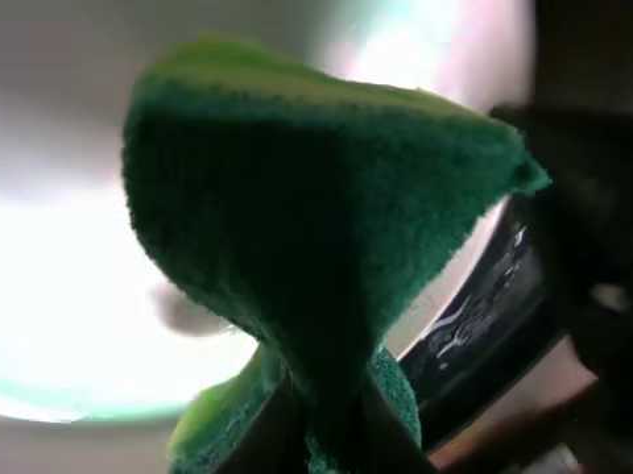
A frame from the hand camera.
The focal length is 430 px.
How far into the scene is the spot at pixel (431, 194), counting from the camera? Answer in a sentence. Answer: The picture puts the spot at pixel (431, 194) at a depth of 8.4 cm.
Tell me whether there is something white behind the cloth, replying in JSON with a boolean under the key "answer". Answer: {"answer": true}
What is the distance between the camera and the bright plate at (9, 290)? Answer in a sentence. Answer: The scene depth at the bright plate at (9, 290) is 10.7 cm.
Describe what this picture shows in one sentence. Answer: A bunched green cloth with a yellowish-green edge is seen close up in front of a blurry, pale, plate-like object, with dark shapes along the right side.
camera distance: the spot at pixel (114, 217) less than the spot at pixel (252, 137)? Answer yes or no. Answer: no
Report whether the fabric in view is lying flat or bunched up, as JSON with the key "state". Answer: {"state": "bunched up"}
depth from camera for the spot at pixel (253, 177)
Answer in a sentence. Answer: The scene depth at the spot at pixel (253, 177) is 8.3 cm.
